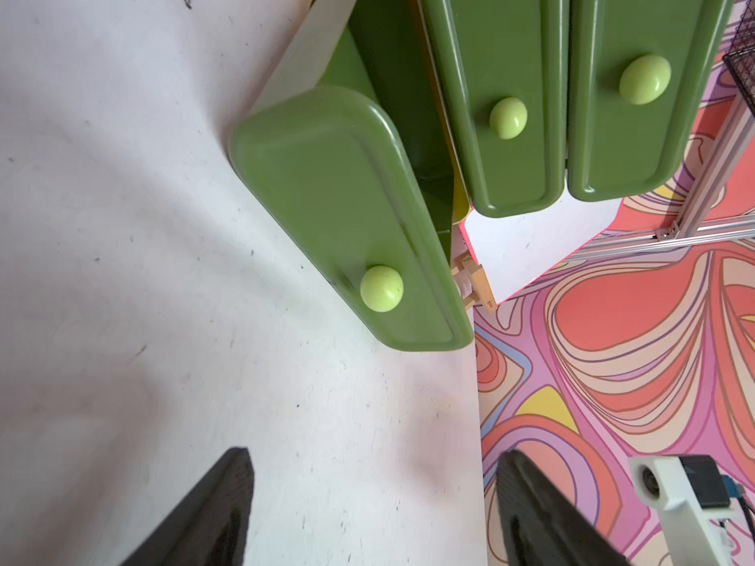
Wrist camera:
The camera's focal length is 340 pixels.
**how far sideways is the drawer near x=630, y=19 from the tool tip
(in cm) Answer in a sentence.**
The arm's lateral step to align the jaws with the drawer near x=630, y=19 is 13.1 cm right.

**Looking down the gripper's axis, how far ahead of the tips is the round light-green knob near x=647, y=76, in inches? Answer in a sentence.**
Moving straight along its axis, the tool tip reaches the level of the round light-green knob near x=647, y=76 after 6.0 in.

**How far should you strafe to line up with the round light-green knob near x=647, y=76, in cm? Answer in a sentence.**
The arm's lateral step to align the jaws with the round light-green knob near x=647, y=76 is 14.7 cm right.

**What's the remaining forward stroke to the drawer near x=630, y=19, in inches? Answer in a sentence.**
Only counting the approach direction, the drawer near x=630, y=19 is forward of the fingertip plane by 6.1 in.

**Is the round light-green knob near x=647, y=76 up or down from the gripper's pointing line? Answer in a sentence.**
In the gripper frame, the vertical direction toward the round light-green knob near x=647, y=76 is up.

